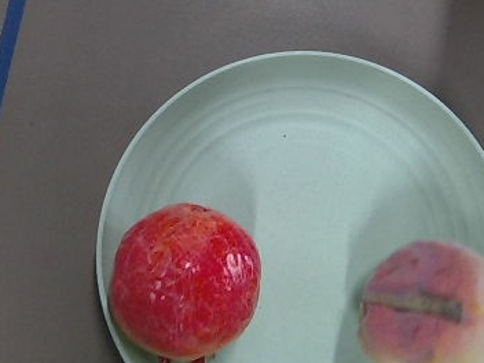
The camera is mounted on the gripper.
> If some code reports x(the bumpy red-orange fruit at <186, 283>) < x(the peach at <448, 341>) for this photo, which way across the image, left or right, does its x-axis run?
right
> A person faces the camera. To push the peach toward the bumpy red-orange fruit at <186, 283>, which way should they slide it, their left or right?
right
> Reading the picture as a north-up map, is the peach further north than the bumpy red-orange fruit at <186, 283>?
no
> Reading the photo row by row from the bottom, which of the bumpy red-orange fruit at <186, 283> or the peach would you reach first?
the peach
